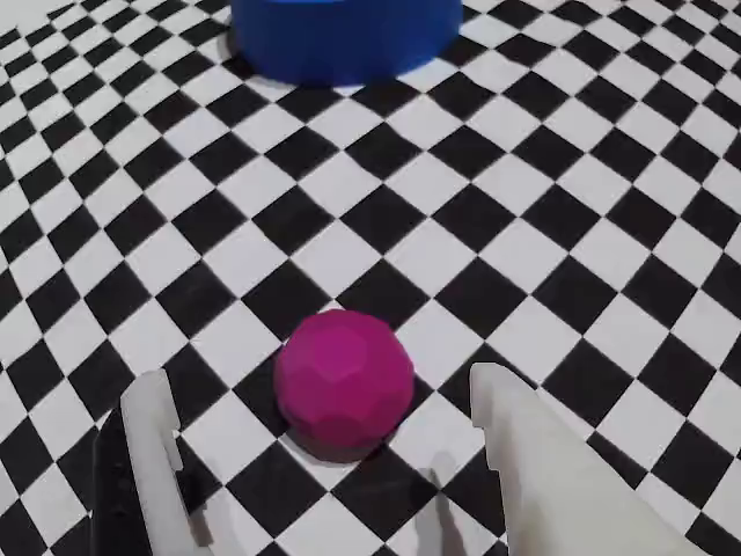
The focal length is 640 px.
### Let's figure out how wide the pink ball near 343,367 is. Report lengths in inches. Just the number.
1.2

